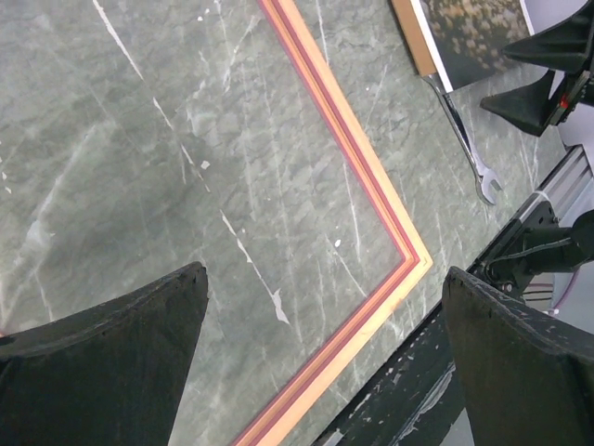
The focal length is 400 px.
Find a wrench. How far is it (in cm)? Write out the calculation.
Location: (487, 180)
Edge pixels: (435, 74), (495, 199)
Size in the image = sqrt((495 - 435)^2 + (199 - 74)^2) = 139 px
Real size ≈ 18.7 cm
Distance from the camera = focal length * real size / size in the image = 400 * 18.7 / 139 = 53.8 cm
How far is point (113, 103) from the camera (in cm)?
28.4
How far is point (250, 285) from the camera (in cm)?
33.4
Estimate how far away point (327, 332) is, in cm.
37.5
